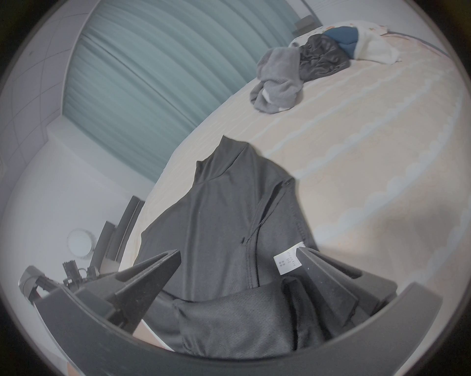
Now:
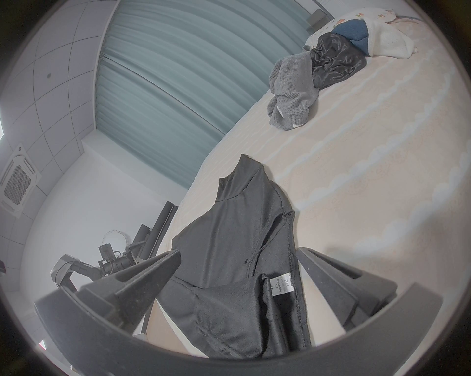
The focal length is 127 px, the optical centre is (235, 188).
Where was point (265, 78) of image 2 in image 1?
[244, 74]
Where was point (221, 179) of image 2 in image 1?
[198, 162]
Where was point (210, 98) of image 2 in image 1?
[185, 86]
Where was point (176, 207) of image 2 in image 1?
[142, 202]
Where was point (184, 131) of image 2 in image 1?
[154, 120]
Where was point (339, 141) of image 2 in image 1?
[329, 120]
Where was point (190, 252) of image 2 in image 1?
[165, 244]
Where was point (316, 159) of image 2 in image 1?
[307, 135]
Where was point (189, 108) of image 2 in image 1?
[162, 95]
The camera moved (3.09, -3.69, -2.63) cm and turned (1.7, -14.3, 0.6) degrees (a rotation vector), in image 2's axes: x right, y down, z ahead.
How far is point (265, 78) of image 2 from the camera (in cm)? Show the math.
Match in image 1: (244, 74)
Lens distortion: too large to triangulate
Depth ≈ 102.7 cm
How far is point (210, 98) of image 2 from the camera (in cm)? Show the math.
Match in image 1: (185, 86)
Lens distortion: too large to triangulate
Depth ≈ 126.8 cm
